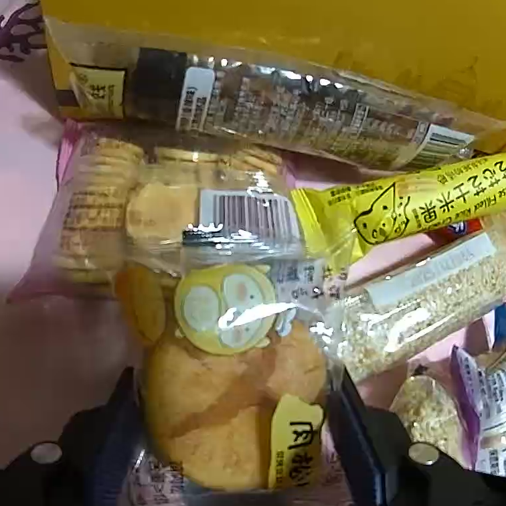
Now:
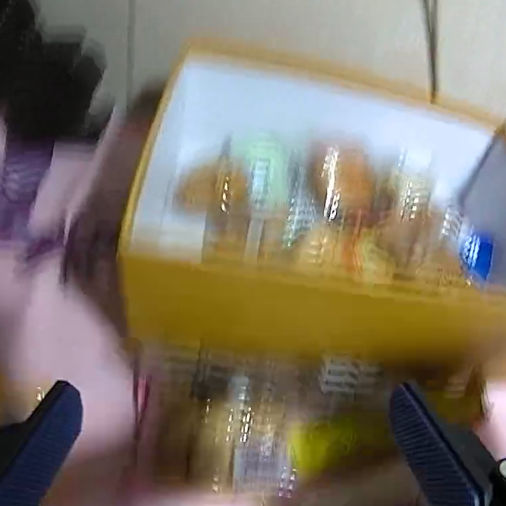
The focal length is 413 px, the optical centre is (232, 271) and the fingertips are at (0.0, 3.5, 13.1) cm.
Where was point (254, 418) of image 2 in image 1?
[232, 171]
